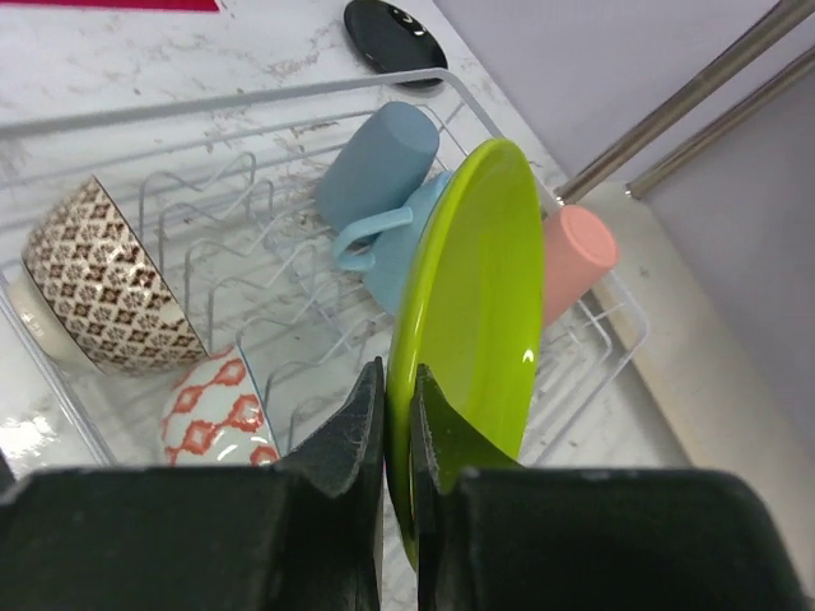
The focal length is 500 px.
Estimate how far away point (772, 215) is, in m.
0.572
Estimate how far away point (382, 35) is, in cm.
63.0
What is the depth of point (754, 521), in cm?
3.2
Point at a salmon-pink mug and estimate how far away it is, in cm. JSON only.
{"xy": [581, 251], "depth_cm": 36.6}
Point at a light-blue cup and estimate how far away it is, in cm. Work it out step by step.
Position in the image: (383, 164)
Edges: (327, 223), (427, 116)
Span in pixels = √((427 - 327)² + (223 - 116)²) = 146 px
Real span ≈ 11.9 cm
Depth = focal length × real span / span in pixels = 500 × 11.9 / 146 = 40.8 cm
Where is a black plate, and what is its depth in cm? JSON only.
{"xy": [391, 41], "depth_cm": 63.3}
